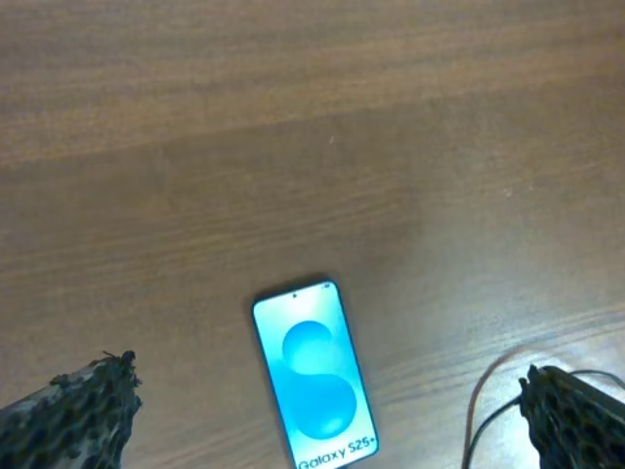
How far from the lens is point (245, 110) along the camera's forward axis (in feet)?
1.171

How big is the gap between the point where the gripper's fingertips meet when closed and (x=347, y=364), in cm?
27.5

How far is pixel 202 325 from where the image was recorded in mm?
345

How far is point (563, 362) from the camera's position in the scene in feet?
1.350

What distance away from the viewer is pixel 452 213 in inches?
15.41

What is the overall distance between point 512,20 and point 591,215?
0.216m

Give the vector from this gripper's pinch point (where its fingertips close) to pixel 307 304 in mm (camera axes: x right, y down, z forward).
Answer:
(-8, 24, 258)

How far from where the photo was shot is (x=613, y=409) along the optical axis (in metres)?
0.068

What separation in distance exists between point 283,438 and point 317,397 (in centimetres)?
4.5

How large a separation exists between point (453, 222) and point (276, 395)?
22.1 cm

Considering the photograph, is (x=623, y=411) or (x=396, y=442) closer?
(x=623, y=411)

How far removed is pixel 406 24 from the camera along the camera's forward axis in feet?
1.273

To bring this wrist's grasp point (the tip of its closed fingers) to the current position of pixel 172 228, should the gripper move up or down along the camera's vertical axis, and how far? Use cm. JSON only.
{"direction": "up", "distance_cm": 3.9}

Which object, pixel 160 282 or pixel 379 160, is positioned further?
pixel 379 160

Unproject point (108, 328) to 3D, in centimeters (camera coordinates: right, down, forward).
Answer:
(-15.5, 7.2, 33.2)

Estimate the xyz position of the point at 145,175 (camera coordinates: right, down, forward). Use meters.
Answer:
(-0.131, -0.047, 0.340)

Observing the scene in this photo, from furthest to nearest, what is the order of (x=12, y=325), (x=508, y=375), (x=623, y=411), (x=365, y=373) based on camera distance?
1. (x=508, y=375)
2. (x=365, y=373)
3. (x=12, y=325)
4. (x=623, y=411)

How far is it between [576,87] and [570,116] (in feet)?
0.104

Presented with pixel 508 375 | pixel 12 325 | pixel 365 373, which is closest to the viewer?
pixel 12 325

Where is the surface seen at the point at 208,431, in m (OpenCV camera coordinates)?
(-0.083, 0.158, 0.343)

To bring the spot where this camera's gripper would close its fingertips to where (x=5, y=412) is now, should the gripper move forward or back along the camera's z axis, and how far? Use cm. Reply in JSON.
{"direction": "back", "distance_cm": 2.4}

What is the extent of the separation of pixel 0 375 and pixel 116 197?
0.152 meters

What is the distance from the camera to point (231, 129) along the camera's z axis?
1.163 feet

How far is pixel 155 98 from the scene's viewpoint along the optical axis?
34.3 centimetres

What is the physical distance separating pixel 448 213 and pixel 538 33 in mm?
214

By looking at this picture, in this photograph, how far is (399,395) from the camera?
37.6 centimetres

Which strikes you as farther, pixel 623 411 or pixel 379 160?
pixel 379 160
